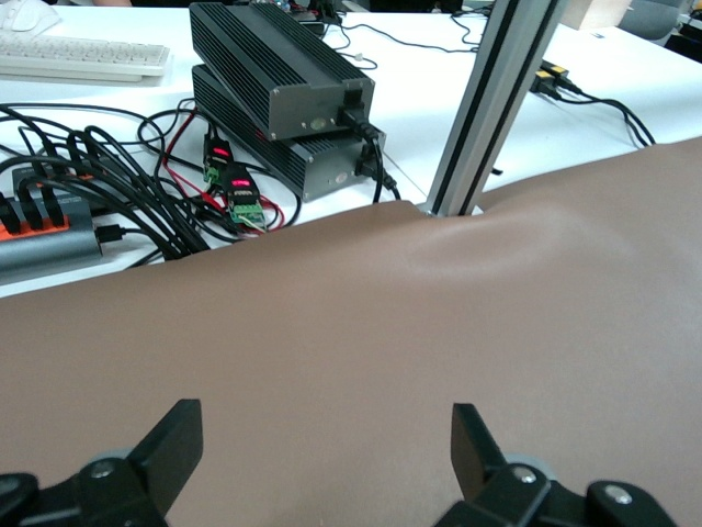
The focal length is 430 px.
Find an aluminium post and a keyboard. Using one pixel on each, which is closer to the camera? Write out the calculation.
Aluminium post: pixel (482, 111), depth ≈ 38.0 cm
Keyboard: pixel (82, 58), depth ≈ 58.9 cm
Depths: 38.0 < 58.9
Closer to the camera: aluminium post
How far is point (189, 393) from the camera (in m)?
0.29
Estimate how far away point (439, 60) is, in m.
0.87
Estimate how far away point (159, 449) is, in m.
0.12
